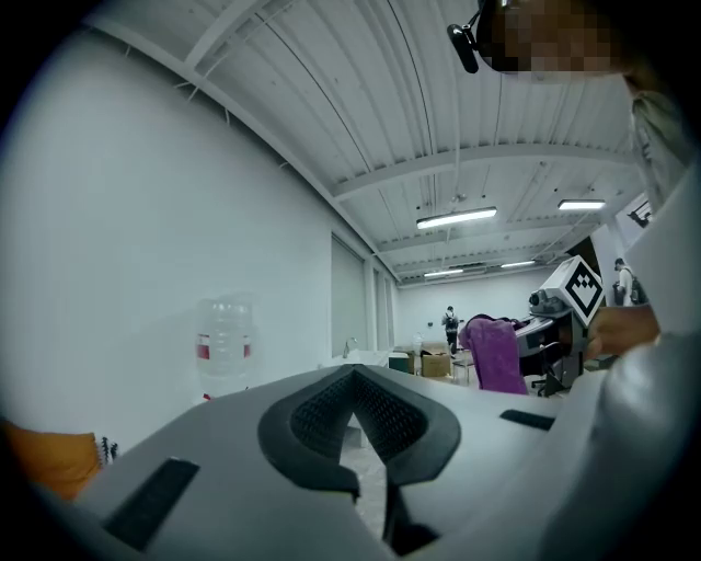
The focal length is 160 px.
Which is nearer to the camera, would you say: the surface at x=399, y=185 or the bottle at x=223, y=352?
Answer:
bottle at x=223, y=352
What's the depth of the surface at x=470, y=220 in this frame? In feet, please. No need to be exact.
Answer:
9
Estimate how far the bottle at x=223, y=352 lies from the cloth at x=494, y=354 in the physical scene. In feet, please. No need to be exact.
Answer:
3
How far does the surface at x=359, y=206 sit from the surface at x=400, y=206? In feet, please. No need to be exact.
Answer:
2
